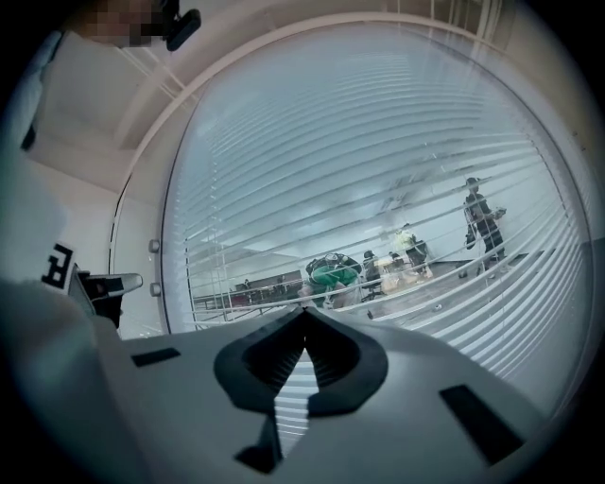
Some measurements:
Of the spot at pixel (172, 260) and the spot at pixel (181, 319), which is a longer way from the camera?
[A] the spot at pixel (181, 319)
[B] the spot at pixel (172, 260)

B

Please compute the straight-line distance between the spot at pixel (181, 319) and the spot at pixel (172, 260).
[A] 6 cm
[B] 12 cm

B

